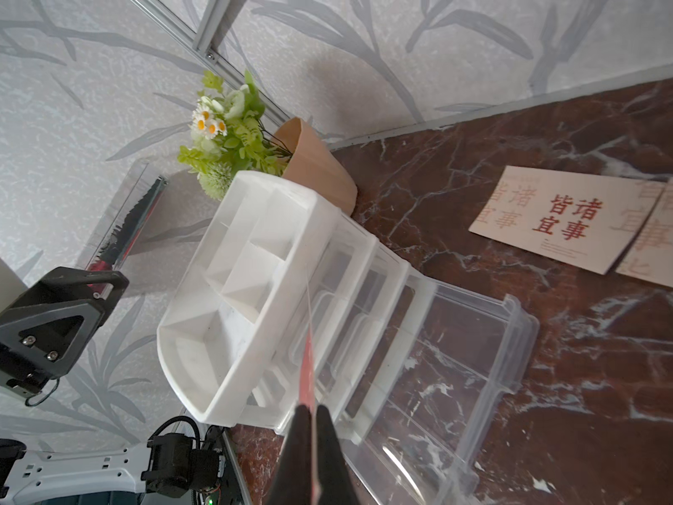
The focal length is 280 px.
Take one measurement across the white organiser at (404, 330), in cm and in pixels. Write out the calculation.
True size ≈ 39.2 cm
Edges: (185, 274), (493, 414)
Size in pixels = √((493 − 185)² + (414 − 274)²) = 338 px
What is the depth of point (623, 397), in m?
0.231
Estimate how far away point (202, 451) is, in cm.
57.9
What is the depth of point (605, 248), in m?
0.274
